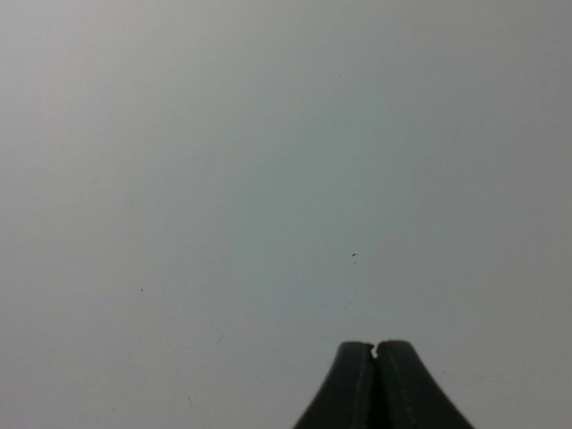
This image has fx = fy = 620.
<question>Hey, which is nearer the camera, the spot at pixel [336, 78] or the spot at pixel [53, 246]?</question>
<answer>the spot at pixel [336, 78]</answer>
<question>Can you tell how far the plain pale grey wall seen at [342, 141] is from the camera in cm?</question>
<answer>64.7cm</answer>
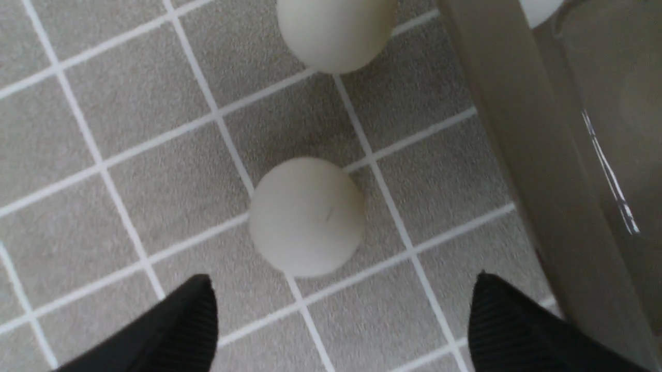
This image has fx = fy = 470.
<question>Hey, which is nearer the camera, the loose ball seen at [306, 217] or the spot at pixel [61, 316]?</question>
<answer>the loose ball seen at [306, 217]</answer>
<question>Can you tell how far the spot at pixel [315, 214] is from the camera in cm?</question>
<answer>14.8cm</answer>
